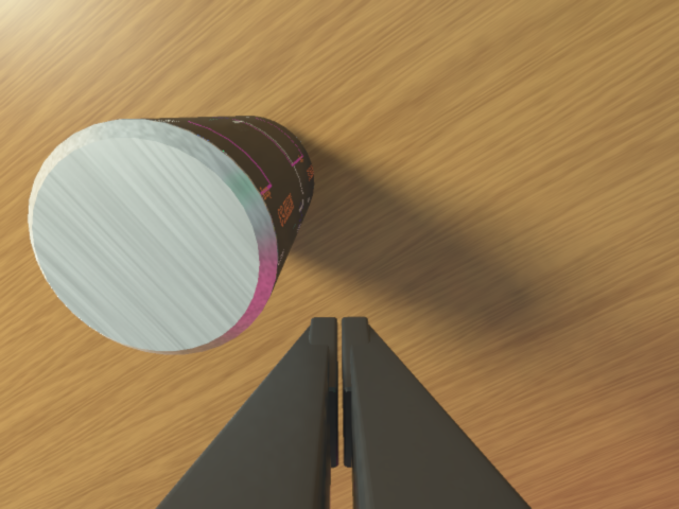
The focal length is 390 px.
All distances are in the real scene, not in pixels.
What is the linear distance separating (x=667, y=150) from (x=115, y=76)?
0.951 feet

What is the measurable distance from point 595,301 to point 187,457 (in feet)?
0.981

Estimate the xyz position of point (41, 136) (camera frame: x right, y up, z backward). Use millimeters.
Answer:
(-161, 64, -209)

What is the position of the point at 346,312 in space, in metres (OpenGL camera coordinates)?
(0.004, -0.036, -0.241)

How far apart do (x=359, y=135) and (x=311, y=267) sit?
0.265 ft

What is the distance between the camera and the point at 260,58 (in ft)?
0.633

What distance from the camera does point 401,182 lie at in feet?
0.697

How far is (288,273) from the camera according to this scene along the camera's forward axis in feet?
0.764

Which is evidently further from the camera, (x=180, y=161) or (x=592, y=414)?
(x=592, y=414)

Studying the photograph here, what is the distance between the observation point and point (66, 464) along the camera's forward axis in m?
0.292

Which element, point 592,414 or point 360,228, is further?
point 592,414

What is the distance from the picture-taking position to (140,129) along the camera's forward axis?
9.0 cm

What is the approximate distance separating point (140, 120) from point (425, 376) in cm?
22.5

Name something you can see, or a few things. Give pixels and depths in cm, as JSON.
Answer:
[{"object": "can", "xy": [170, 226], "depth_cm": 9.6}]

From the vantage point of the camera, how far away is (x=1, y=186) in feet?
0.718

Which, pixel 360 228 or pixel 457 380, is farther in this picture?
pixel 457 380

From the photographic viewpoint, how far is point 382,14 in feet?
0.607

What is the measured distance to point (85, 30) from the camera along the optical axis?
0.625 feet
